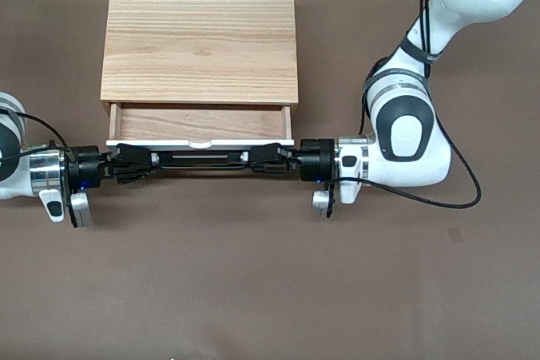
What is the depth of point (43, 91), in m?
1.152
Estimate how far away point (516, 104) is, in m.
1.141
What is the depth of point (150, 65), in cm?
93.3
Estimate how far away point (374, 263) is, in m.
1.029
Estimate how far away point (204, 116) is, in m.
0.992
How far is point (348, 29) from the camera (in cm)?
120.0
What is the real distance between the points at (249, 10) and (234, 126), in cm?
21.8
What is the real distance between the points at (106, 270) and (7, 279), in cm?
19.4
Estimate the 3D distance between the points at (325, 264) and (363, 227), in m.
0.110
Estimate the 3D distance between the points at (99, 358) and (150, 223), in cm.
26.7
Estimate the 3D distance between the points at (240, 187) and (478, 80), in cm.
58.9
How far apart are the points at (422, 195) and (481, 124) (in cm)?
21.4
